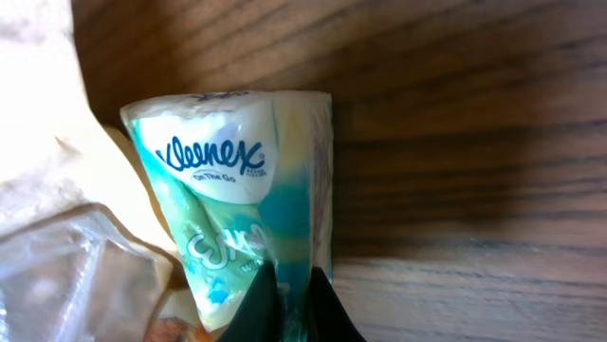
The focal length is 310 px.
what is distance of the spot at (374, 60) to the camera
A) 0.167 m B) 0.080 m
B) 0.080 m
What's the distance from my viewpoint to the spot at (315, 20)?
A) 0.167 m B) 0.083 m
B) 0.083 m
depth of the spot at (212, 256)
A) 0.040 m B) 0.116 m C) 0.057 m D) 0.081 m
D) 0.081 m
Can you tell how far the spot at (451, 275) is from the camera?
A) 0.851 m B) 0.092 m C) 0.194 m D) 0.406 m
B) 0.092 m
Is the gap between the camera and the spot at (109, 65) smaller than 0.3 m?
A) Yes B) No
A) Yes
